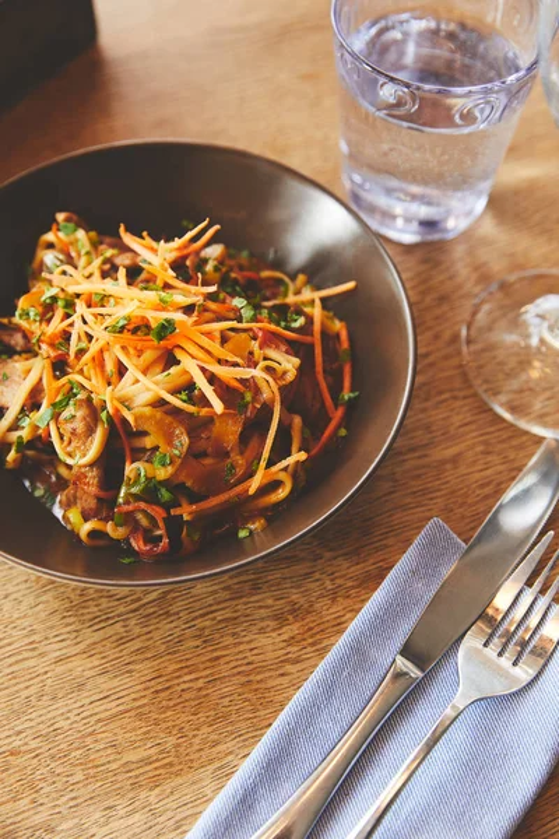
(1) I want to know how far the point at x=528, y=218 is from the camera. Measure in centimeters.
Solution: 63.3
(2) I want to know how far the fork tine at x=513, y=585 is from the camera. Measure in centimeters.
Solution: 50.0
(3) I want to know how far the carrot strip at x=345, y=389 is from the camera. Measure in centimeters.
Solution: 54.5
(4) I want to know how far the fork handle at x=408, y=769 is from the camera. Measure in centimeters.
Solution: 46.4
